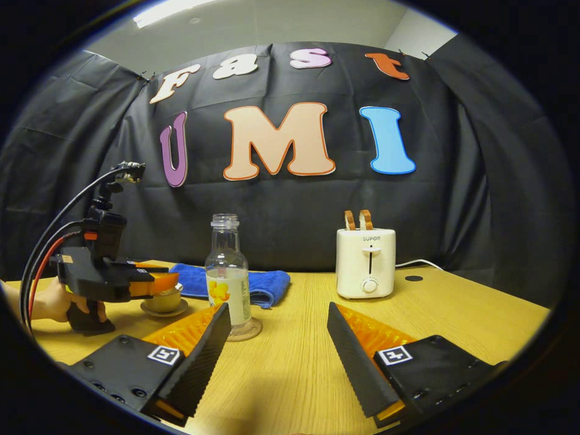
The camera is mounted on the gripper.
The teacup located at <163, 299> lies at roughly 263 mm from the camera.
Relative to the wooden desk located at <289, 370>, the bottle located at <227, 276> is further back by 75 mm.
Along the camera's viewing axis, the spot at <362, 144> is 586 mm out.
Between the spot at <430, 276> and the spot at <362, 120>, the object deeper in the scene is the spot at <362, 120>.
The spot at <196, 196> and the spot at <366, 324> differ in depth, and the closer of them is the spot at <366, 324>.
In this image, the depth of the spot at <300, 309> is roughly 364 mm.
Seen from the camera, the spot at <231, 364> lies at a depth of 172 mm.
